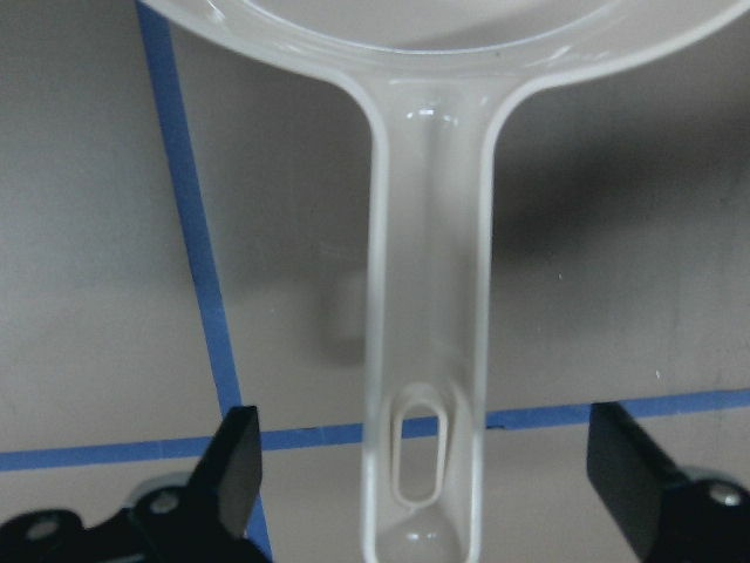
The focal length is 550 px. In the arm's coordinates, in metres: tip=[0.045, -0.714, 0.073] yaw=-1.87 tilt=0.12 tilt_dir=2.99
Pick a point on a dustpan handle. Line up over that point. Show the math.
Dustpan handle: at (427, 293)
Going straight down, the gripper lands at: (424, 413)
Gap right in the picture ≈ 0.002 m
Gap up in the picture ≈ 0.031 m
Picture right, in the arm's axes = (cos(yaw), sin(yaw)) = (cos(-1.87), sin(-1.87)) = (-0.295, -0.956)
Picture up, in the arm's axes = (-sin(yaw), cos(yaw)) = (0.956, -0.295)
Move = gap right × picture right + gap up × picture up = 0.002 × (-0.295, -0.956) + 0.031 × (0.956, -0.295) = (0.029, -0.011) m
Goal = tip + move = (0.045, -0.714) + (0.029, -0.011) = (0.074, -0.725) m
Length of the move = √(0.029² + (-0.011)²) = 0.031 m
Already lined up (within 0.02 m)? 0.031 ≥ 0.02, so no
